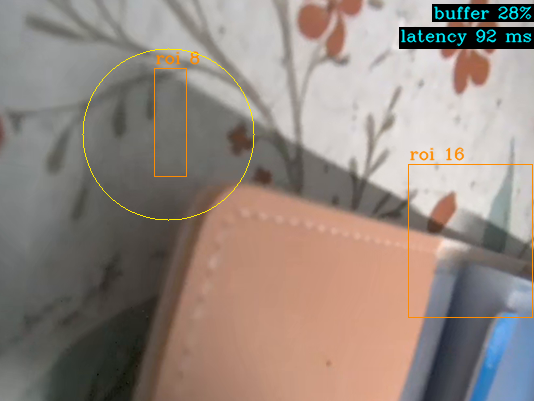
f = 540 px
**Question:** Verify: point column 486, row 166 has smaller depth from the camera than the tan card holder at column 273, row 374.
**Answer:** no

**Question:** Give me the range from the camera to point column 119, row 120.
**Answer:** That's 6.6 centimeters.

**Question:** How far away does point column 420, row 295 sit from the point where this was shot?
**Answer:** 9.7 centimeters.

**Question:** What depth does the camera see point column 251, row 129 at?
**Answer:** Somewhere near 7.7 centimeters.

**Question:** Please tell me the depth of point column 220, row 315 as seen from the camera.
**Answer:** Depth: 6.7 centimeters.

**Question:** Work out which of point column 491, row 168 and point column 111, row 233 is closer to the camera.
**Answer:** Looks like point column 111, row 233.

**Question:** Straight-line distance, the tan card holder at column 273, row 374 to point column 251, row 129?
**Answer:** Close to 3.2 centimeters.

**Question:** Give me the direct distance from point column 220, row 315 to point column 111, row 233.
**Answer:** About 1.6 centimeters.

